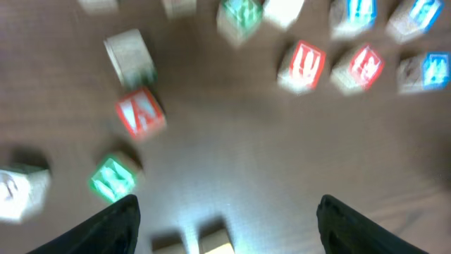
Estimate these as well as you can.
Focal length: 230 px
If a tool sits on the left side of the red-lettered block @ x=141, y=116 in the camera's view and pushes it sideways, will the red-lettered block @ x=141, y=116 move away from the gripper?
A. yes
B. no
B.
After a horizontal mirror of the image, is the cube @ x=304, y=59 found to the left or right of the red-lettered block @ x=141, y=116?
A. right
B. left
B.
